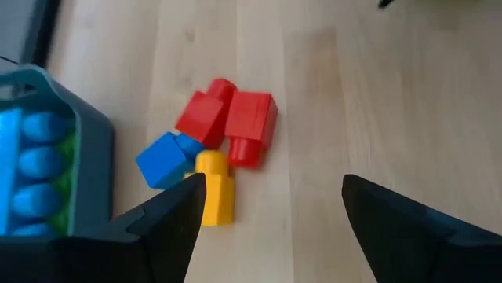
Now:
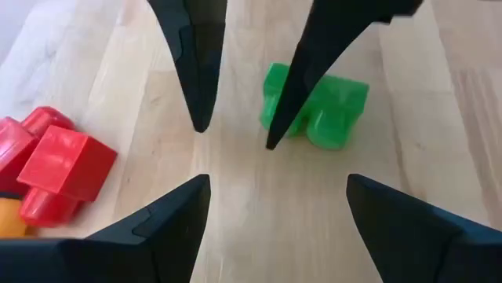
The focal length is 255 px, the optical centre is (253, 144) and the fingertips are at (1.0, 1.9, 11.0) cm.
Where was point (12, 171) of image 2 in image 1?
[214, 129]
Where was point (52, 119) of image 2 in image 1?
[229, 86]
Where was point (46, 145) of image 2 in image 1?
[238, 104]
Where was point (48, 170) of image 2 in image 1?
[245, 123]
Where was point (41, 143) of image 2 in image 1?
[233, 104]
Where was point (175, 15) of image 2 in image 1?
out of view
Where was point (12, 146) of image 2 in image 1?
[211, 110]
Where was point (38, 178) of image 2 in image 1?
[239, 131]
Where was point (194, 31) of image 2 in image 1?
out of view
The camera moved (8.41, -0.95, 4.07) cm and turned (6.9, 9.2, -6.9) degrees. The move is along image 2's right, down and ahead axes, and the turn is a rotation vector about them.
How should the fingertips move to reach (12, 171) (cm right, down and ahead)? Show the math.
In image 1: (214, 129)
Lens distortion: small
Corrected for the turn = (214, 129) rotated by (-6.9, -9.2, 6.9) degrees = (171, 152)
Parallax in x = 171 - 12 = 159 px
Pixels from centre = 171 - 253 = -82 px
Depth = (focal length · move right - pixels from centre · move ahead) / parallax = (255 · 8.41 - (-82) · 4.07) / 159 = (2144.55 - (-333.74)) / 159 = 2478.29 / 159 = 15.6 cm
Right of the camera ≈ -15.0 cm
Down from the camera ≈ 1.7 cm
From the fingertips = (right, down, depth) - fingertips = (-15.0, 1.7, 15.6) - (1.0, 1.9, 11.0) = (-16.0, -0.2, 4.6) cm
Between the fingers? no
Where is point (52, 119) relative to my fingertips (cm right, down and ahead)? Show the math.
In image 1: (229, 86)
Lens distortion: small
Corrected for the turn = (229, 86) rotated by (-6.9, -9.2, 6.9) degrees = (193, 112)
Parallax in x = 193 - 52 = 141 px
Pixels from centre = 193 - 253 = -60 px
Depth = (focal length · move right - pixels from centre · move ahead) / parallax = (255 · 8.41 - (-60) · 4.07) / 141 = (2144.55 - (-244.2)) / 141 = 2388.75 / 141 = 16.9 cm
Right of the camera ≈ -13.5 cm
Down from the camera ≈ -1.7 cm
From the fingertips = (right, down, depth) - fingertips = (-13.5, -1.7, 16.9) - (1.0, 1.9, 11.0) = (-14.5, -3.6, 5.9) cm
Between the fingers? no
